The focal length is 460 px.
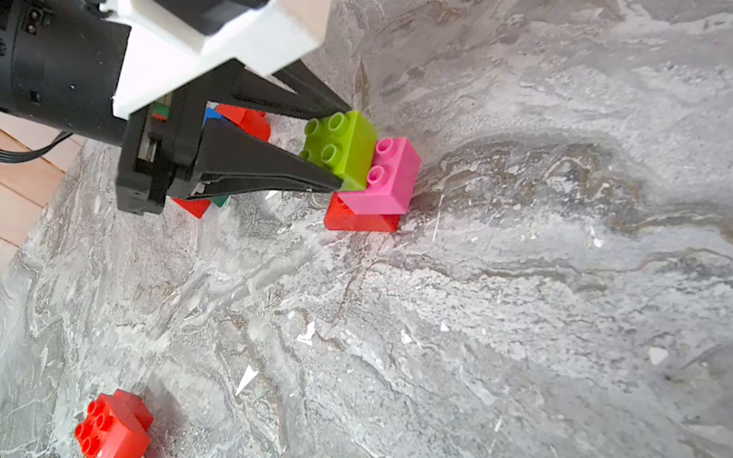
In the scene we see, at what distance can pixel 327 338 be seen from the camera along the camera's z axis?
25.9 cm

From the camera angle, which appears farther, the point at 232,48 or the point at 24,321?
the point at 24,321

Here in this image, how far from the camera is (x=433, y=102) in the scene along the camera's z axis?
303mm

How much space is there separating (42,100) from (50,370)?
0.349m

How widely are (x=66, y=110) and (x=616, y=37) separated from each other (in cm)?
25.9

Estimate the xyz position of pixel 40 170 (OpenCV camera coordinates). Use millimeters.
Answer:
(-506, -87, 631)

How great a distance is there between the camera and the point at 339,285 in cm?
27.2

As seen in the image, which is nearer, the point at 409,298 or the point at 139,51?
the point at 139,51

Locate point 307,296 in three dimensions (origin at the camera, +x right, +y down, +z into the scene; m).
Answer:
(-0.039, 0.039, 0.281)

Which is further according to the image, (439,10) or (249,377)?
(439,10)

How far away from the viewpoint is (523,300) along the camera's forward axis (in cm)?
21.9

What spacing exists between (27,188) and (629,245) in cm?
75.2

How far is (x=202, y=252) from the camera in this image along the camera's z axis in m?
0.358

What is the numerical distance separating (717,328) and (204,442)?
9.88 inches

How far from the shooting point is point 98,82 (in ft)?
0.548

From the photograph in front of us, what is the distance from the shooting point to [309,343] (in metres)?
0.263

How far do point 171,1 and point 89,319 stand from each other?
39.3cm

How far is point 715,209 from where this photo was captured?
203 mm

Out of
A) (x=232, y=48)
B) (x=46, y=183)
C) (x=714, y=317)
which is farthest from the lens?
(x=46, y=183)

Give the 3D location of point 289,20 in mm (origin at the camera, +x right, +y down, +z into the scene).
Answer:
(-20, -48, 115)

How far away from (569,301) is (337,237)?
13.3cm

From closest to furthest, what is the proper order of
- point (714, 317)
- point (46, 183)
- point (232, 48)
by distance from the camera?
1. point (232, 48)
2. point (714, 317)
3. point (46, 183)

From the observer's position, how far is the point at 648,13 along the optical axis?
257 mm
